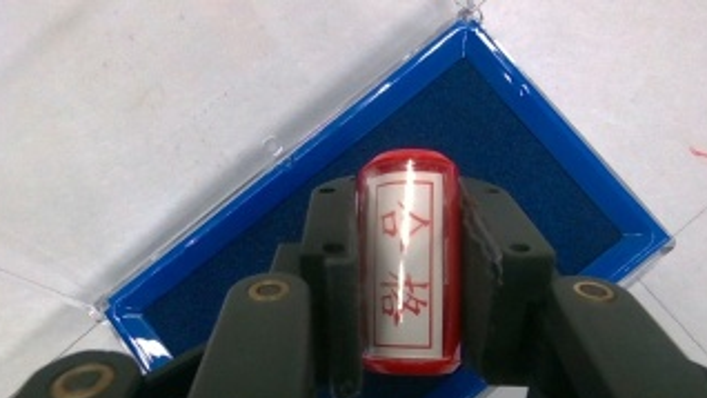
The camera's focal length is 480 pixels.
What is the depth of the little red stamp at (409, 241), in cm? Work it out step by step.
Real span ≈ 4.8 cm
Endpoints: (409, 150), (409, 374)
Span in pixels = 374 − 150 = 224 px
Distance from the camera = focal length × real span ÷ span in pixels = 480 × 4.8 ÷ 224 = 10.3 cm
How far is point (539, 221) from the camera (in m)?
0.129
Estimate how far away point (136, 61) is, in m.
0.158
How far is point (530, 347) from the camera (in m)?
0.087
